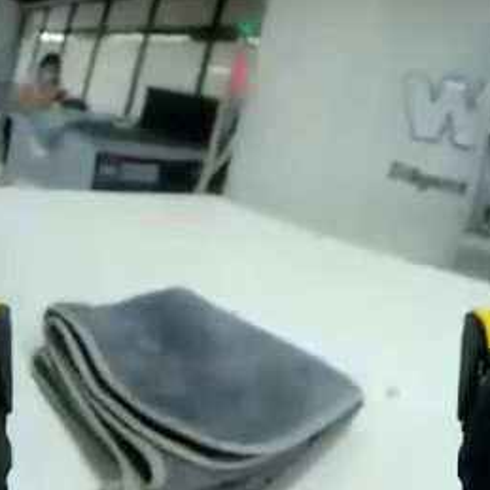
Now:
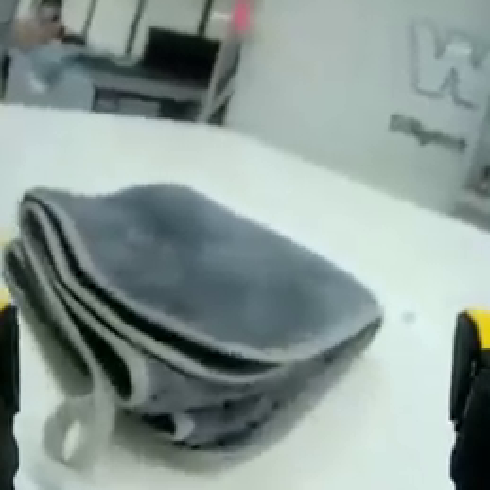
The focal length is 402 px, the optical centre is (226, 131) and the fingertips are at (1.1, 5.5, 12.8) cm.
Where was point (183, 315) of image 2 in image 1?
[190, 420]
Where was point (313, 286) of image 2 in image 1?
[299, 384]
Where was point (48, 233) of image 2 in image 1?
[71, 345]
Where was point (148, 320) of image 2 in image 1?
[162, 425]
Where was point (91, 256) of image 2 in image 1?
[110, 367]
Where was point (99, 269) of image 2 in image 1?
[118, 380]
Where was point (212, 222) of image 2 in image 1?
[213, 327]
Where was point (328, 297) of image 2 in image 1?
[313, 392]
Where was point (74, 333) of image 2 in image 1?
[103, 432]
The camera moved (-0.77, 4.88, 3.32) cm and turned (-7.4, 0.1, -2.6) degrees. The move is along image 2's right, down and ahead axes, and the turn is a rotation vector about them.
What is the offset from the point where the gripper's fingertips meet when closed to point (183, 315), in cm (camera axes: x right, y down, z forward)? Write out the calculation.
In image 1: (190, 420)
Lens distortion: too large to triangulate
Depth ≈ 15.1 cm
Right of the camera ≈ -1.8 cm
Down from the camera ≈ 7.5 cm
From the fingertips = (right, down, depth) − fingertips = (-1.8, 7.5, 15.1) − (1.1, 5.5, 12.8) = (-2.9, 2.0, 2.3) cm
If I closed now, would that point be between the fingertips? no
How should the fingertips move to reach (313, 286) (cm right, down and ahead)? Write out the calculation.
In image 1: (299, 384)
Lens distortion: too large to triangulate
Depth ≈ 20.1 cm
Right of the camera ≈ 4.6 cm
Down from the camera ≈ 8.4 cm
From the fingertips = (right, down, depth) − fingertips = (4.6, 8.4, 20.1) − (1.1, 5.5, 12.8) = (3.5, 2.9, 7.3) cm
If I closed now, would that point be between the fingertips? no
